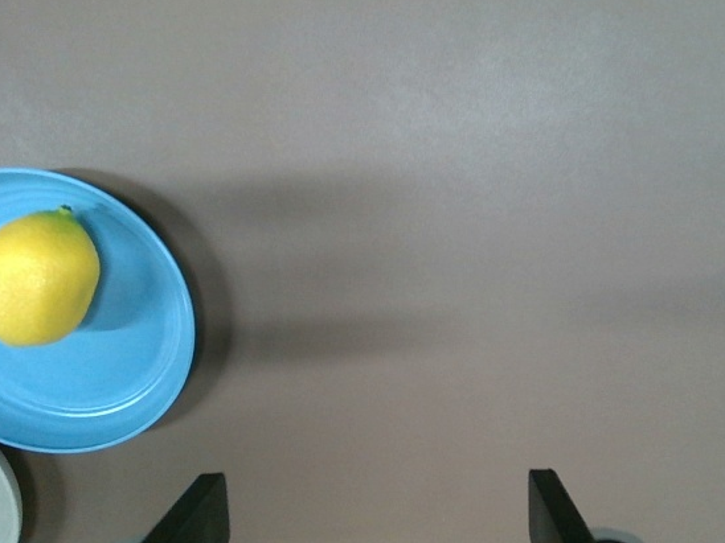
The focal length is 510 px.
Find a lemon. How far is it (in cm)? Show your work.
Position in the image: (37, 278)
Endpoints: (43, 212), (43, 344)
Span in pixels = 344 - 212 = 132 px
Actual span: about 8.1 cm
Depth = focal length * actual span / span in pixels = 510 * 8.1 / 132 = 31.3 cm
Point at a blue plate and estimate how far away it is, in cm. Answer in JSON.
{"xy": [146, 369], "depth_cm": 36.7}
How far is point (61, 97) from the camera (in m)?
0.326
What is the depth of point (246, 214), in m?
0.350
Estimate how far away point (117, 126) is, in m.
0.332
